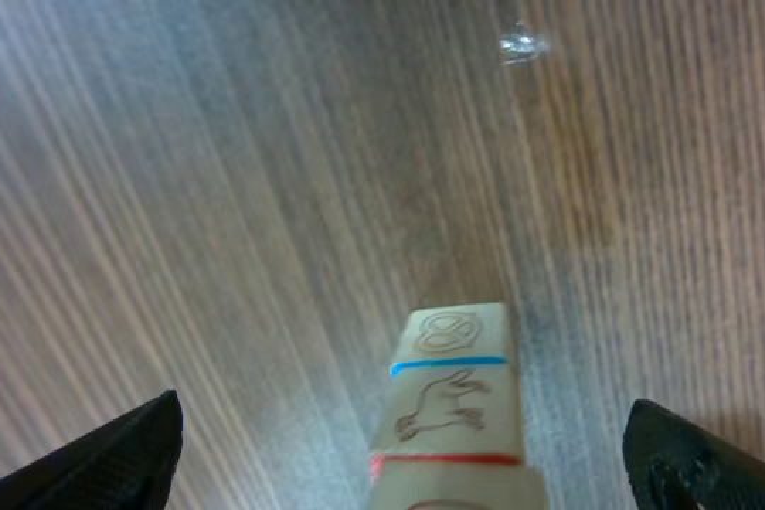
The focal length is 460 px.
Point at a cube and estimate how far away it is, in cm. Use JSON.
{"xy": [454, 335], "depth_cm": 12.2}
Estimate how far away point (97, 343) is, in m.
0.175
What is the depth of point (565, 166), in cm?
12.1
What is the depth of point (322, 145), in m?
0.131
